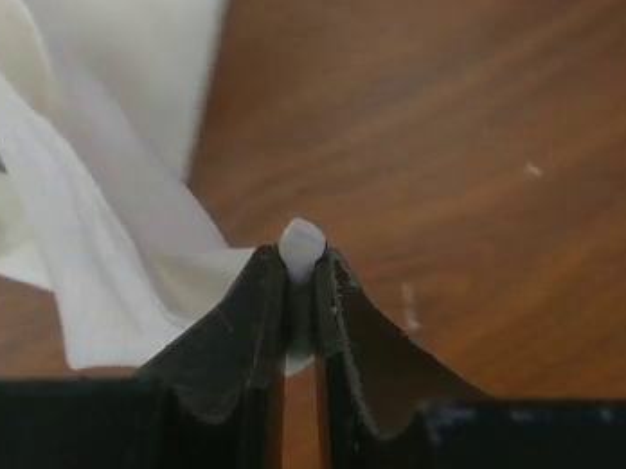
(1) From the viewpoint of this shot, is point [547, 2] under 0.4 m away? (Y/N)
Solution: Y.
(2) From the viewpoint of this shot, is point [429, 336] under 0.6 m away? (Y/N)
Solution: Y.
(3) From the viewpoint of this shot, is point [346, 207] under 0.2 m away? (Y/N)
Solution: N.
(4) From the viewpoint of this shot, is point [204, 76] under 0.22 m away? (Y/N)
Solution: N.
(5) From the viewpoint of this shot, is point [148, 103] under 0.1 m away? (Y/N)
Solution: N.
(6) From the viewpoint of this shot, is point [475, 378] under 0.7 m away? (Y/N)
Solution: Y.
